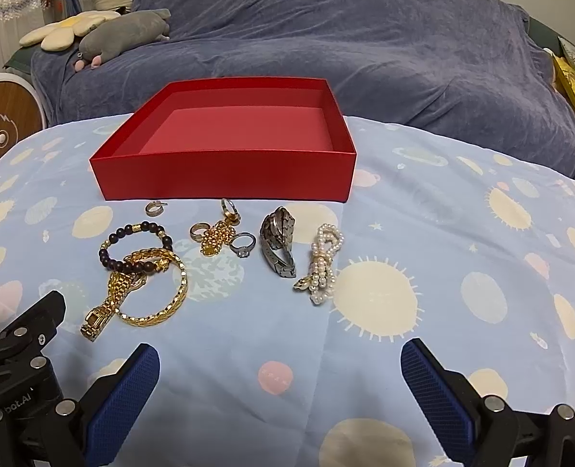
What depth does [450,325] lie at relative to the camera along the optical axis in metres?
0.176

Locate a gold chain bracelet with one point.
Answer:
(162,290)

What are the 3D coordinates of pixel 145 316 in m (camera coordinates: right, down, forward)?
(-0.093, 0.054, 0.174)

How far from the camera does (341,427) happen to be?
0.130 metres

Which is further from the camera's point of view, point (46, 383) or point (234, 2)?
point (234, 2)

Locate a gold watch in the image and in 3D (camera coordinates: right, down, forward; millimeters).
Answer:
[109, 302], at (-124, 46, 176)

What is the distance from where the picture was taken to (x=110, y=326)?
0.166m

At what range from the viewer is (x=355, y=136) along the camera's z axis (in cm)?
35.8

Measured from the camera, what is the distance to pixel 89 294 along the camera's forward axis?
0.596 feet

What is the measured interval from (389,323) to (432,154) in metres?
0.256

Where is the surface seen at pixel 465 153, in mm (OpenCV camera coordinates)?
(257, -119, 364)

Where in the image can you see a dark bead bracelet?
(135, 245)

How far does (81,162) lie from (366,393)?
41.5 centimetres

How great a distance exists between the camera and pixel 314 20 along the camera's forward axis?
0.956 meters

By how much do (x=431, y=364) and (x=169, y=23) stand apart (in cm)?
158.6

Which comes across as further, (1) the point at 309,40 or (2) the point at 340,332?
(1) the point at 309,40

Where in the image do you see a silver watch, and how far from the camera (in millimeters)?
(277,242), 217 millimeters

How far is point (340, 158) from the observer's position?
0.759ft

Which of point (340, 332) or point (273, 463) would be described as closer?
point (273, 463)

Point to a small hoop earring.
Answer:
(154, 207)

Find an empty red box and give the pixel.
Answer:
(224,170)

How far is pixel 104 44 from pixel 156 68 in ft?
1.164

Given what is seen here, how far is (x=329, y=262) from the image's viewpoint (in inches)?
8.06
